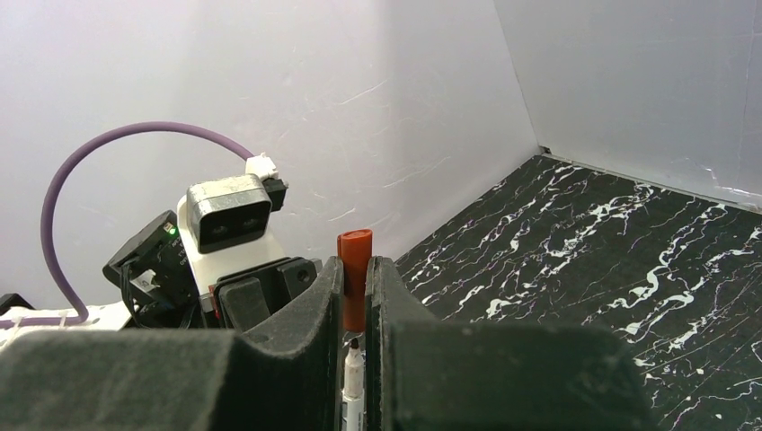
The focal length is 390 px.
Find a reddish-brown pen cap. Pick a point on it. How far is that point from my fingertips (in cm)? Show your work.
Where the fingertips would meet: at (359, 264), depth ≈ 14.9 cm
Reddish-brown pen cap: at (356, 241), depth ≈ 14.0 cm
Forward = object depth - fingertip depth = 14.0 - 14.9 = -0.9 cm
Right of the fingertips ≈ -0.1 cm
Down from the fingertips ≈ -0.9 cm
Straight-line distance = sqrt(forward^2 + right^2 + down^2) = sqrt((-0.9)^2 + (-0.1)^2 + (-0.9)^2) = 1.3 cm
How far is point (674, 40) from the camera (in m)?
0.531
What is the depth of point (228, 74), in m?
0.624
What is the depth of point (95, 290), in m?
0.659
